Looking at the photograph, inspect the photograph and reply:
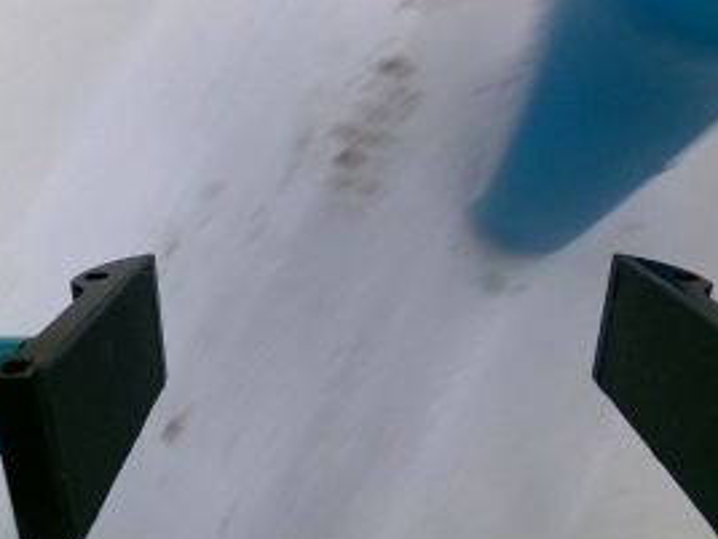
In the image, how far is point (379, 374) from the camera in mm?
235

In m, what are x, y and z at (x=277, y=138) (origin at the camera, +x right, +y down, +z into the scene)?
(-0.036, -0.058, 0.255)

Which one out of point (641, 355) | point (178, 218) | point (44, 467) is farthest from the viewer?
point (178, 218)

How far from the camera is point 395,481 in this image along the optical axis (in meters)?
0.23

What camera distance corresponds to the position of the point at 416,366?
0.770 feet

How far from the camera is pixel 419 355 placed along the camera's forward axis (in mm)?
235

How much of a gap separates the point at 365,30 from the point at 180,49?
0.09m

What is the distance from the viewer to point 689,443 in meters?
0.09

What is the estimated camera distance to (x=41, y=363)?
0.221ft

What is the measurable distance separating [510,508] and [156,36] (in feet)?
0.84

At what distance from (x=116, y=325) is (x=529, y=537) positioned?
192mm

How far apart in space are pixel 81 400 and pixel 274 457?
0.548 feet

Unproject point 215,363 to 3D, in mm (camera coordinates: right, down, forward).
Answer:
(-60, 39, 239)

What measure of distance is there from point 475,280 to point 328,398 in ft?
0.25

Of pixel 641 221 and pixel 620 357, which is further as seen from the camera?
pixel 641 221

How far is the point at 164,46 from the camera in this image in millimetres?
266

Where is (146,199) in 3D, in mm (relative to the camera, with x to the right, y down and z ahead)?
(-95, -31, 254)

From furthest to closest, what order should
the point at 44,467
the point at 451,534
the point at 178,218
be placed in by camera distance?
the point at 178,218 → the point at 451,534 → the point at 44,467

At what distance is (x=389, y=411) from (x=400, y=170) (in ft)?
0.33

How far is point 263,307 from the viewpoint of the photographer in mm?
242

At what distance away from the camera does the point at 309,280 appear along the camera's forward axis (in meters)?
0.24

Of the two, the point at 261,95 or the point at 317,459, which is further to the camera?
the point at 261,95

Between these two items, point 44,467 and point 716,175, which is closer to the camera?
point 44,467
